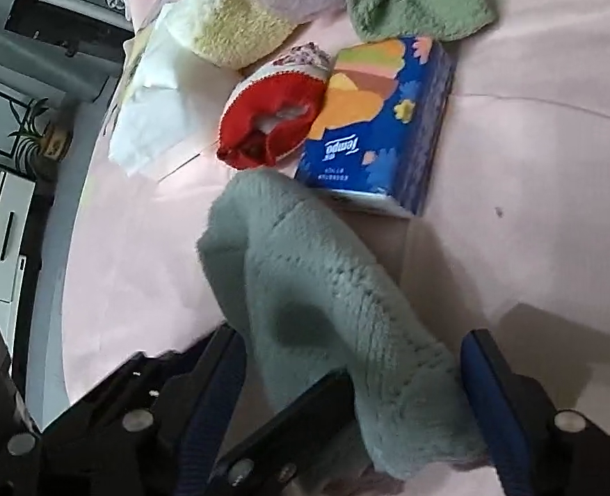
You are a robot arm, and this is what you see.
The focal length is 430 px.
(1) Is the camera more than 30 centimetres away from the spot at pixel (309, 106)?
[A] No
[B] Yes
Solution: A
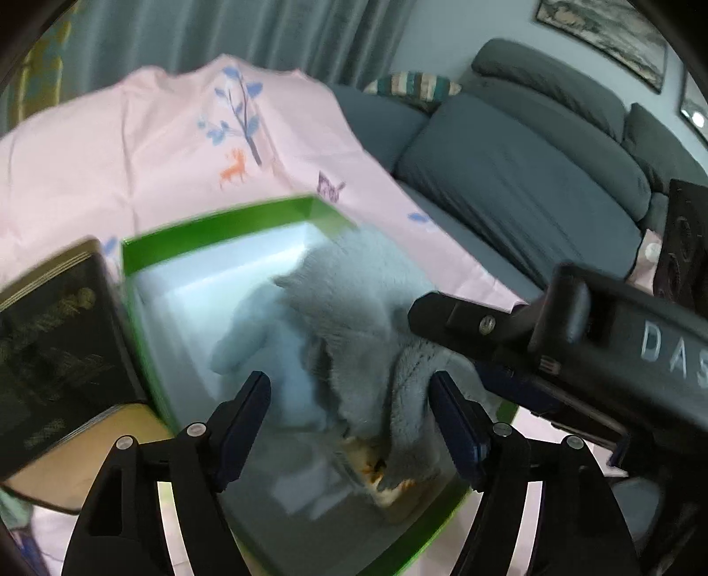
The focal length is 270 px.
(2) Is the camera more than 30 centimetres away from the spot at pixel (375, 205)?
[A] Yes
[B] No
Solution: A
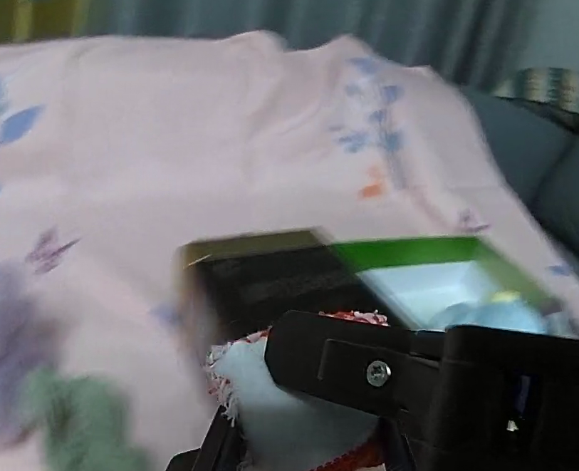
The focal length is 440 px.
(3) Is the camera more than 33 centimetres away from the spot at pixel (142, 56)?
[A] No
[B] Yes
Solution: B
